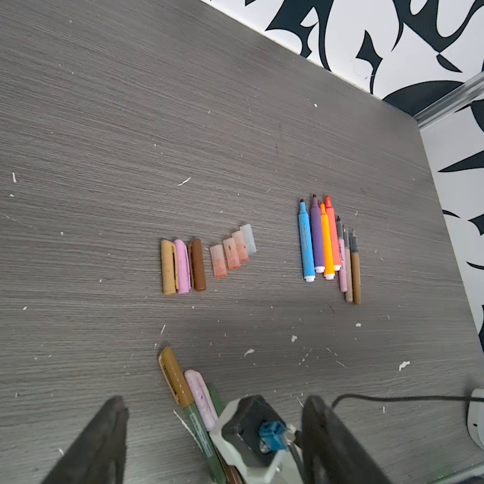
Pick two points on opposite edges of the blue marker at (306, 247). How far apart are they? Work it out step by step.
Actual size ≈ 12.1 cm
Edges: (301, 200), (310, 282)
Size in the image = √((310 − 301)² + (282 − 200)²) = 82 px
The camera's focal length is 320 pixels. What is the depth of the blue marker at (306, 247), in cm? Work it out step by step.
Distance from the camera = focal length × actual size / size in the image = 320 × 12.1 / 82 = 47.2 cm
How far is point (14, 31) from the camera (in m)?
0.360
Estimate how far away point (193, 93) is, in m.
0.471
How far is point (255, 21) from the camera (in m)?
0.611
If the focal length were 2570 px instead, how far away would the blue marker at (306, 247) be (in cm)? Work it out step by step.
Distance from the camera = focal length × actual size / size in the image = 2570 × 12.1 / 82 = 379.2 cm
